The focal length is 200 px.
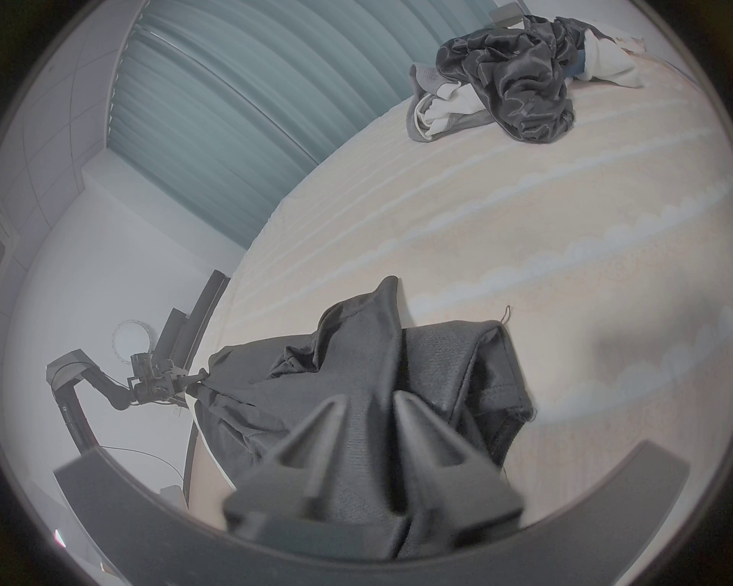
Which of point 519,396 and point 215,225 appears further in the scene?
point 215,225

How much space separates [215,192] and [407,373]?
2.376 m

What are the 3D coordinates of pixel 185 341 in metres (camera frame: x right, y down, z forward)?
(-1.909, 0.512, 1.608)

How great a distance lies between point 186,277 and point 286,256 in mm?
2299

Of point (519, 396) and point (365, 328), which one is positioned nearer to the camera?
point (519, 396)

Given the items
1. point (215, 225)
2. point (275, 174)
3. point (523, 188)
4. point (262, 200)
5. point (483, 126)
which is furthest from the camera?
point (215, 225)

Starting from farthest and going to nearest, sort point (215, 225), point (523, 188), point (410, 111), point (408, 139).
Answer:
point (215, 225)
point (408, 139)
point (410, 111)
point (523, 188)

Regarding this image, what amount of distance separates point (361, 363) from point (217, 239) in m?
2.693

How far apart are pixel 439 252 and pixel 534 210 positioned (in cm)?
8.1

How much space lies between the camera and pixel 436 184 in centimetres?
20.1

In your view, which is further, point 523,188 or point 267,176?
point 267,176

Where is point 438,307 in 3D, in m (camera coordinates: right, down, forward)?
(0.049, 0.010, 0.130)

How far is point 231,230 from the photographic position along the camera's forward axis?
201.7 cm

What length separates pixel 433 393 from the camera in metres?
0.095

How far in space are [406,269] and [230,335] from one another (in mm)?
498

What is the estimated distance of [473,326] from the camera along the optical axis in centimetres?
10.3

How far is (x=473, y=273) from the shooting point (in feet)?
0.405

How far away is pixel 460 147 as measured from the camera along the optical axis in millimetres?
207

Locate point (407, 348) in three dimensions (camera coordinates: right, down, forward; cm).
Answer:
(2.7, 3.7, 12.5)

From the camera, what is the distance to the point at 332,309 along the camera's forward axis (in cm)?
18.8

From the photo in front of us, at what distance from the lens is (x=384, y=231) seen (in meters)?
0.219

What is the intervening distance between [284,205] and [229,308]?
2.277ft

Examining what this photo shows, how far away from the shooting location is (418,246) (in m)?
0.171
